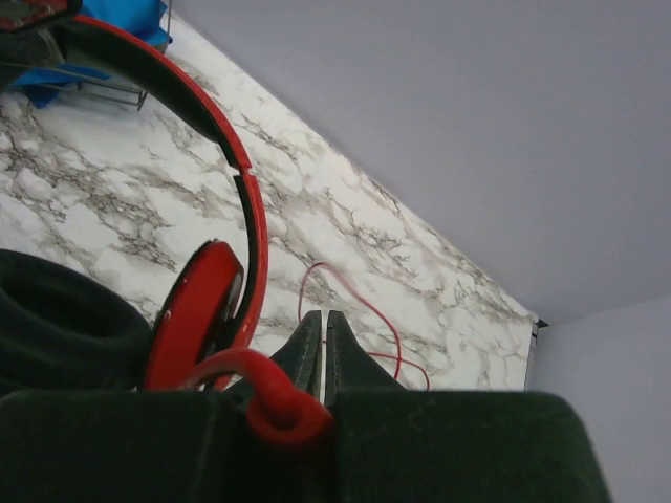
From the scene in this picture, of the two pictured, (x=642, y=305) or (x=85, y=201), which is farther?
(x=642, y=305)

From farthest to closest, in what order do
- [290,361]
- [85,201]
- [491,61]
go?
[491,61] → [85,201] → [290,361]

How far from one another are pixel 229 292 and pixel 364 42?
461 mm

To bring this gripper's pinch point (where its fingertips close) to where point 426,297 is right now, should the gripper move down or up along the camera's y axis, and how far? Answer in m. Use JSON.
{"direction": "down", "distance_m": 0.049}

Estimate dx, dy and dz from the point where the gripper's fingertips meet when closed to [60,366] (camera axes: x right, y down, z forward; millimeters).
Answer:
(-102, 24, 10)

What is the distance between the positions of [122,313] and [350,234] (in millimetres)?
436

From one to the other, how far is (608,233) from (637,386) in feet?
0.740

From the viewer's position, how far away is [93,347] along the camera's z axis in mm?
169

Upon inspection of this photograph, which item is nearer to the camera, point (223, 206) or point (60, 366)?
point (60, 366)

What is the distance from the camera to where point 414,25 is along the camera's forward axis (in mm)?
495

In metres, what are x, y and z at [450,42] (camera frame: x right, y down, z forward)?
(0.135, -0.255, 0.493)

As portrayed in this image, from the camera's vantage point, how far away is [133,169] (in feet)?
1.595

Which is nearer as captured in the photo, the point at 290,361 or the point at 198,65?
the point at 290,361

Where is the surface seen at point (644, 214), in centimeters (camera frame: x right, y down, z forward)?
(41.5, -5.4, 55.2)

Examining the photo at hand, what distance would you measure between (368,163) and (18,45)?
55.0cm

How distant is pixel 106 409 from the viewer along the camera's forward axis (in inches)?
1.33

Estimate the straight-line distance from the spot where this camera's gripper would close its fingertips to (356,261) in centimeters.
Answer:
45.9

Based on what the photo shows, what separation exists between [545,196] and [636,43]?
21.8cm

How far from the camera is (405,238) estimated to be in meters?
0.676

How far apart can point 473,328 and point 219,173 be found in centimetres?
46.4

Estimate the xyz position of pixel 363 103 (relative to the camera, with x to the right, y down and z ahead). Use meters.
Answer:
(0.036, -0.220, 0.601)

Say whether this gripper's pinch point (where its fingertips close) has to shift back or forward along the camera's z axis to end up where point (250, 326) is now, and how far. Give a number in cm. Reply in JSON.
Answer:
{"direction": "forward", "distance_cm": 3.6}

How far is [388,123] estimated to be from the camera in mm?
608

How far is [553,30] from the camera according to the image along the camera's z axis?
1.453 feet

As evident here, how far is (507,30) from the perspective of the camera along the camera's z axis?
459mm

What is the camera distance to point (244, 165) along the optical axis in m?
0.182

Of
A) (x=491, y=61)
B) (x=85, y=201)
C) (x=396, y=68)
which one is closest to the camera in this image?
(x=85, y=201)
